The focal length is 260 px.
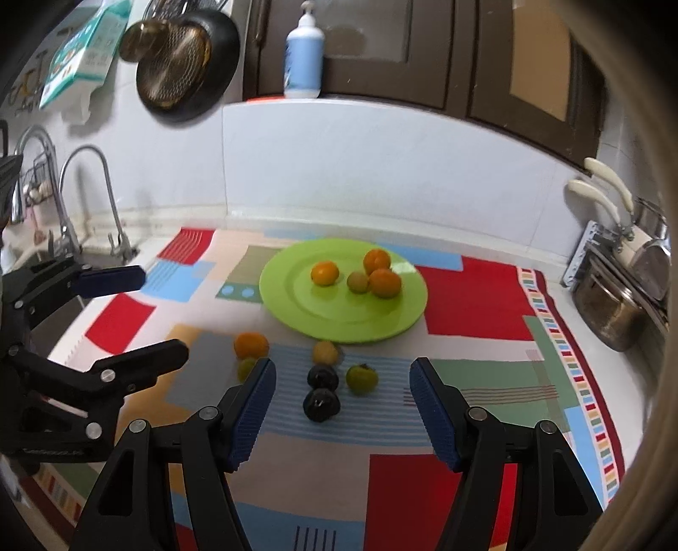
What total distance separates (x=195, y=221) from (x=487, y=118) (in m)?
0.575

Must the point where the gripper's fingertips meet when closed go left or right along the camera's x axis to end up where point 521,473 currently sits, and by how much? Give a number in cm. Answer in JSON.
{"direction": "right", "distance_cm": 5.7}

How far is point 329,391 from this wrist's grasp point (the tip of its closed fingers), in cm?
8.9

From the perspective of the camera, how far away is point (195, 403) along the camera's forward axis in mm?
197

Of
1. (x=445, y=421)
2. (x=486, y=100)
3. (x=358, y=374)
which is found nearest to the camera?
(x=445, y=421)

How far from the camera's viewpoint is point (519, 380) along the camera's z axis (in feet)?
0.796

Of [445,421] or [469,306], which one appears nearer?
[445,421]

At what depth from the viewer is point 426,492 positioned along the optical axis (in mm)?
154

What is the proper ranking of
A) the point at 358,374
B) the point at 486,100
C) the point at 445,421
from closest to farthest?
1. the point at 445,421
2. the point at 358,374
3. the point at 486,100

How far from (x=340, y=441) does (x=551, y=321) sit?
0.385m

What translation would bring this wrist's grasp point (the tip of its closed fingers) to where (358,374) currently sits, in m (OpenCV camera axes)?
(0.013, 0.036, 0.093)

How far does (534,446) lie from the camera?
54mm

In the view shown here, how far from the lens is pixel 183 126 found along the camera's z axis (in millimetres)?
328

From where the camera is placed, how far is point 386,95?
34.6cm

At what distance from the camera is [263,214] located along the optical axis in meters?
0.430

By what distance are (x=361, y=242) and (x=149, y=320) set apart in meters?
0.338

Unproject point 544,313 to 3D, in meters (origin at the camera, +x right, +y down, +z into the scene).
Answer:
(0.343, 0.037, 0.346)

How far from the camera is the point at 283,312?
0.930 ft

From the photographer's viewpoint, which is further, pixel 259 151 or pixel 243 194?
pixel 243 194

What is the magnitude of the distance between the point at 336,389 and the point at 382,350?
3.01 inches

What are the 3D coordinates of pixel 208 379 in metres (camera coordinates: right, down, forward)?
(-0.131, 0.086, 0.221)

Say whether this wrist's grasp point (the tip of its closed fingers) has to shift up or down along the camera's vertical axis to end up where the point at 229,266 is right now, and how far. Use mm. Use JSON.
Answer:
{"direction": "up", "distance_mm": 75}

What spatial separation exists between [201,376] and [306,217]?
30.4cm

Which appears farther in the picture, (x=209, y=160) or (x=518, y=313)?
(x=209, y=160)

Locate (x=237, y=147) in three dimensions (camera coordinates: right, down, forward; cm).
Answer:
(-17.4, -23.7, 35.9)

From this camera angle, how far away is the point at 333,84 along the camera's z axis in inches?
13.43

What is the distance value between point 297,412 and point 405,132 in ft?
1.271
